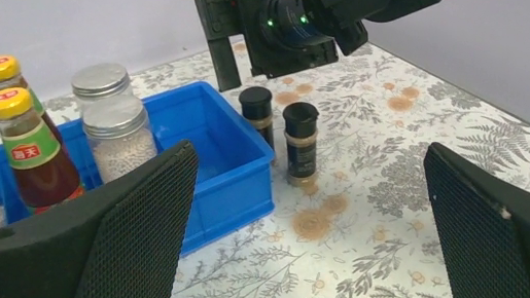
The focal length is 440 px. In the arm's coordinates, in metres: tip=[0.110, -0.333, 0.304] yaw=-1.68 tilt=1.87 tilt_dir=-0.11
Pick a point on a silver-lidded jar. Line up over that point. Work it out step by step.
Silver-lidded jar: pixel (100, 81)
Spot straight below the gripper: below the picture
Gap right in the picture: about -0.230 m
Gap up in the picture: about 0.290 m
Picture right, in the arm's axes = (cos(yaw), sin(yaw)) = (cos(-1.68), sin(-1.68)) = (-0.109, -0.994)
Picture up, in the arm's axes = (-sin(yaw), cos(yaw)) = (0.994, -0.109)
Move = gap right * picture right + gap up * picture up = -0.230 * (-0.109, -0.994) + 0.290 * (0.994, -0.109) = (0.313, 0.197) m
New position = tip + move = (0.110, -0.333) + (0.313, 0.197) = (0.423, -0.136) m
Distance to move = sqrt(0.313^2 + 0.197^2) = 0.370 m
Lined up before the move (within 0.02 m)? 0.370 >= 0.02, so no
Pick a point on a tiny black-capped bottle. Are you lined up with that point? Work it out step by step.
Tiny black-capped bottle: pixel (299, 112)
Spot straight below the gripper: below the picture
Gap right in the picture: about -0.018 m
Gap up in the picture: about 0.306 m
Picture right, in the arm's axes = (cos(yaw), sin(yaw)) = (cos(-1.68), sin(-1.68)) = (-0.109, -0.994)
Picture up, in the arm's axes = (-sin(yaw), cos(yaw)) = (0.994, -0.109)
Move = gap right * picture right + gap up * picture up = -0.018 * (-0.109, -0.994) + 0.306 * (0.994, -0.109) = (0.306, -0.015) m
New position = tip + move = (0.110, -0.333) + (0.306, -0.015) = (0.416, -0.348) m
Distance to move = sqrt(0.306^2 + (-0.015)^2) = 0.306 m
Lined up (within 0.02 m)? 0.306 >= 0.02, so no
